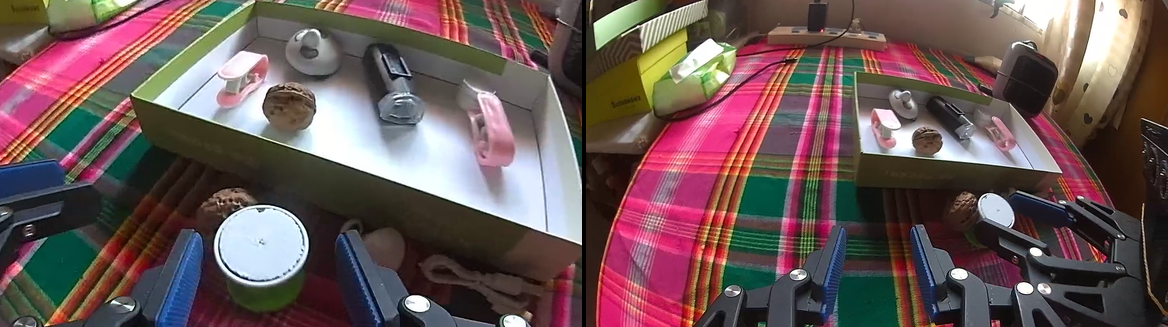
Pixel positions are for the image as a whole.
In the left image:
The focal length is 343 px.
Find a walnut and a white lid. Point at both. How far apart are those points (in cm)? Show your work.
Walnut: pixel (289, 106), depth ≈ 18.7 cm
White lid: pixel (261, 260), depth ≈ 11.5 cm
Difference in the image plane ≈ 6.5 cm
Depth difference = 18.7 - 11.5 = 7.2 cm
Distance = √(difference in the image plane² + depth difference²) = √(6.5² + 7.2²) = 9.7 cm
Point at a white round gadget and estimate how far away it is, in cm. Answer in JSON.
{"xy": [313, 47], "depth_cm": 23.2}
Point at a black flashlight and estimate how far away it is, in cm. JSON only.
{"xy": [392, 83], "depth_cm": 19.7}
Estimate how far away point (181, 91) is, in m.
0.216
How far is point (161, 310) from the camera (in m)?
0.076
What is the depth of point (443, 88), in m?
0.223
